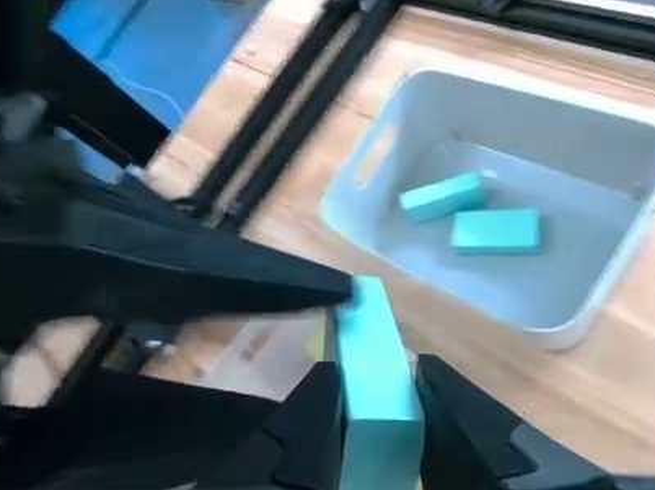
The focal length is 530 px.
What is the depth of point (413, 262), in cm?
42.6
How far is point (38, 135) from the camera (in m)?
0.128
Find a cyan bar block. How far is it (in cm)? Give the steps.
Position in the image: (447, 197)
Edge pixels: (403, 211), (484, 186)
Span in the image = √((484 − 403)² + (211 − 186)²) = 85 px
Actual span ≈ 6.2 cm
Distance from the camera = focal length × actual span ÷ span in the image = 530 × 6.2 ÷ 85 = 38.7 cm
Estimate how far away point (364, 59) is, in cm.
52.7
